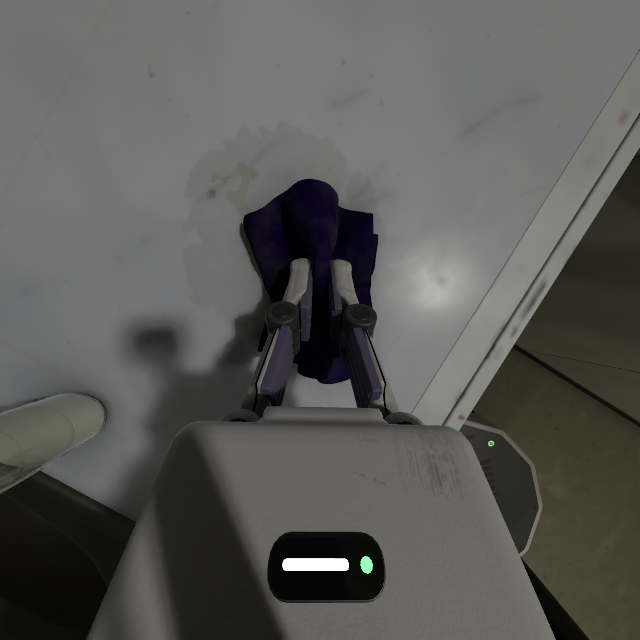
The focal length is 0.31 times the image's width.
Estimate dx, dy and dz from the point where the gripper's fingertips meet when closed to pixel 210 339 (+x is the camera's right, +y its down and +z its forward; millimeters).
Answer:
(-76, 31, 25)

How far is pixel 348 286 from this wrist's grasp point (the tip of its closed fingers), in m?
0.022

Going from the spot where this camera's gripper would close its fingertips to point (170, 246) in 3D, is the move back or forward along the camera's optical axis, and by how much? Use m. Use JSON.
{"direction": "forward", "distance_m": 0.022}

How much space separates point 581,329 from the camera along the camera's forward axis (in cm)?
56.4

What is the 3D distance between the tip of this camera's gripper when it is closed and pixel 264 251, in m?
0.045

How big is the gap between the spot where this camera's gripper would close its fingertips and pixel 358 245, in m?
0.039

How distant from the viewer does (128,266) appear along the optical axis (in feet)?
0.515

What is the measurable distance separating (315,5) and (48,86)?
0.592 ft

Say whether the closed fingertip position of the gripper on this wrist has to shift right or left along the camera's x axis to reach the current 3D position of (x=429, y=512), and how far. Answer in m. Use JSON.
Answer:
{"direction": "right", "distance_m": 0.020}

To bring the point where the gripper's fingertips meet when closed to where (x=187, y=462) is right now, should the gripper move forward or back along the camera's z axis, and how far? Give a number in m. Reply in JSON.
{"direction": "back", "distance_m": 0.087}

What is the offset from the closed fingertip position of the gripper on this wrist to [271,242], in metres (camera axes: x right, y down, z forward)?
(-0.031, -0.032, 0.011)

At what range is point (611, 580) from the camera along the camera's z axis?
102.9 cm

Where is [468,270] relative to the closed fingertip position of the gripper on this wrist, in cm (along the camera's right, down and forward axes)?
(10.3, -1.7, 2.7)

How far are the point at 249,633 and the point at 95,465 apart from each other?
0.670 ft

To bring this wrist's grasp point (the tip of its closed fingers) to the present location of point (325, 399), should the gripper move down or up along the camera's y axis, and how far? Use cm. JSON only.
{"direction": "down", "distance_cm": 7.3}

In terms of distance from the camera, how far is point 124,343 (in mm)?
159

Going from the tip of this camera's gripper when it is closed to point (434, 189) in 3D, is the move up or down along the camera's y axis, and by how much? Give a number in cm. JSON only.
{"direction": "up", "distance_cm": 7.2}

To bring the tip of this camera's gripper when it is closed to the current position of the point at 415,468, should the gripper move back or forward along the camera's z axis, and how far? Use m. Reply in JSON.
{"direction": "back", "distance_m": 0.086}

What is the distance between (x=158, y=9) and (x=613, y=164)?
32.0cm

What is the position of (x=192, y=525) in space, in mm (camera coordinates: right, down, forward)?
(-23, 36, 41)
